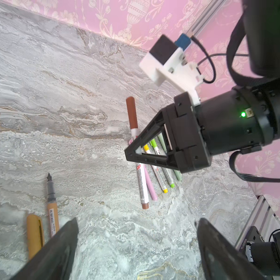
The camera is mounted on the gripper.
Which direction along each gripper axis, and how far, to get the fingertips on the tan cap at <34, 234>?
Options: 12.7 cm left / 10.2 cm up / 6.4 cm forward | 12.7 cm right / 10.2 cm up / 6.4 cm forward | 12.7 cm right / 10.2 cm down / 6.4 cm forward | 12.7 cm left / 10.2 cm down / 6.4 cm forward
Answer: 12.7 cm left / 10.2 cm down / 6.4 cm forward
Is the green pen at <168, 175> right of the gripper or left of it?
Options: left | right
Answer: right
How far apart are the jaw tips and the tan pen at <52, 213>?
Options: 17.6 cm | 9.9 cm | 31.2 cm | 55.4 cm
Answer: 17.6 cm
